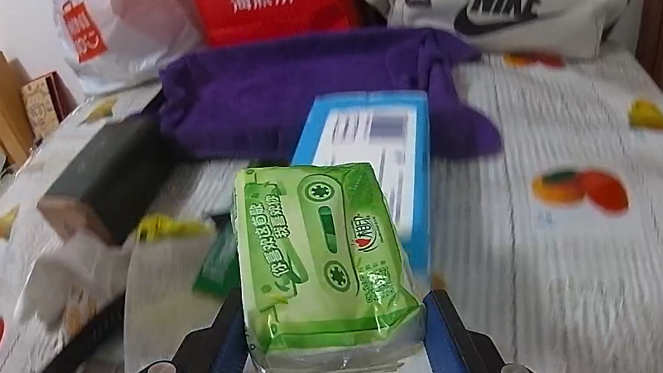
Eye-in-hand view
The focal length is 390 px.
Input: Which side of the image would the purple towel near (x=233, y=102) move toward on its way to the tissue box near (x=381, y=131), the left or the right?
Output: right
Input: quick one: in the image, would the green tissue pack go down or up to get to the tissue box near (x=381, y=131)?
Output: up
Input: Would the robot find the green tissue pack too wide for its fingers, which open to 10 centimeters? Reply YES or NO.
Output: NO
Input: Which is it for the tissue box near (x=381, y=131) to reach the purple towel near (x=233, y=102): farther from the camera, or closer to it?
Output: farther
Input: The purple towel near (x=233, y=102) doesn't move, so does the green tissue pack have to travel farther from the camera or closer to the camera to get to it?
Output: farther
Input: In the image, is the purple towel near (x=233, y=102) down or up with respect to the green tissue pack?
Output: up
